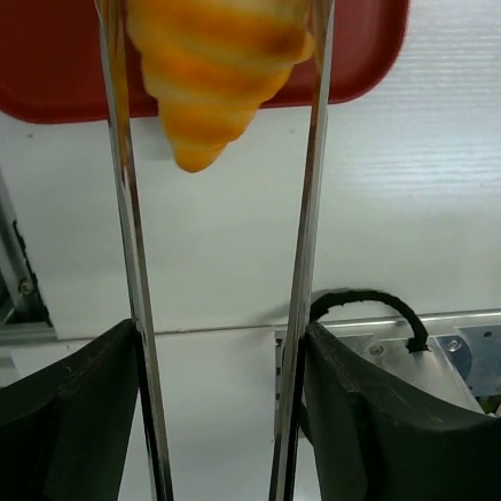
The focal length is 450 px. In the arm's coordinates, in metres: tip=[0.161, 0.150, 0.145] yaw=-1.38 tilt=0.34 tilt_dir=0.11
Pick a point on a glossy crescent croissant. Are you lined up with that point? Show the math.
Glossy crescent croissant: pixel (218, 57)
Where the gripper would land: (222, 186)
Gap right in the image ≈ 0.000 m
Gap up in the image ≈ 0.076 m
Image right, in the arm's axes = (cos(yaw), sin(yaw)) = (cos(-1.38), sin(-1.38)) = (0.190, -0.982)
Image up, in the arm's axes = (-sin(yaw), cos(yaw)) = (0.982, 0.190)
Move = gap right × image right + gap up × image up = 0.000 × (0.190, -0.982) + 0.076 × (0.982, 0.190) = (0.075, 0.014) m
New position = tip + move = (0.161, 0.150) + (0.075, 0.014) = (0.236, 0.164) m
Distance to move = √(0.075² + 0.014²) = 0.076 m
Lined up (within 0.02 m)? 0.076 ≥ 0.02, so no
